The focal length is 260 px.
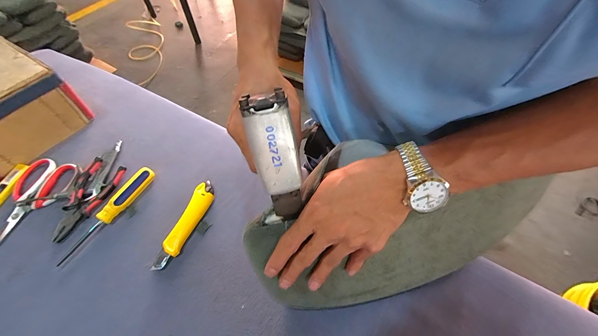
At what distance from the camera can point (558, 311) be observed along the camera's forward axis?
15.50 inches

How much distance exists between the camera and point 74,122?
56.5 centimetres

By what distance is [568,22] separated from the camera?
0.14 metres

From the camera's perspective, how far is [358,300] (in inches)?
14.52

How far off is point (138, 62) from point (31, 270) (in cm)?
215.7

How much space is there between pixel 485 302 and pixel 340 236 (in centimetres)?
30.9

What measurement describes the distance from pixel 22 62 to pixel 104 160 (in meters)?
0.25

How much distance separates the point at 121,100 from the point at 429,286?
2.483 feet

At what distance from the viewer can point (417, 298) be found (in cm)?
39.0

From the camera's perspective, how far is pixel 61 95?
1.710ft

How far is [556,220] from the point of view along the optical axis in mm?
1269

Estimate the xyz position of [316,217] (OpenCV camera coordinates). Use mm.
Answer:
(17, 48, 251)

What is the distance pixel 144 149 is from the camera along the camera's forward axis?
21.80 inches

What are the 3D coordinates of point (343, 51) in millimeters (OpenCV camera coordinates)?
(43, -112, 250)

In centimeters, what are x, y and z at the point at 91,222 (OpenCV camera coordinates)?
(-36.2, 9.6, 45.6)

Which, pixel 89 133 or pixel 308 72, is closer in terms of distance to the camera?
pixel 308 72

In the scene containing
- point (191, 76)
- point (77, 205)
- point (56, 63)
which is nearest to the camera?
point (77, 205)

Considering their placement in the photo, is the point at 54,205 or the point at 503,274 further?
the point at 54,205

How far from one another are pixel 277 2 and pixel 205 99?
61.03 inches

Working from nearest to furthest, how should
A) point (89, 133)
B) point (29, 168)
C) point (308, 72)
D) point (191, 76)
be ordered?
point (308, 72)
point (29, 168)
point (89, 133)
point (191, 76)

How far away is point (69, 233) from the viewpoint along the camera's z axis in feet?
1.46

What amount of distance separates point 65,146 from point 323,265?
0.60 m

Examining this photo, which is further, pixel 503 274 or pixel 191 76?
pixel 191 76
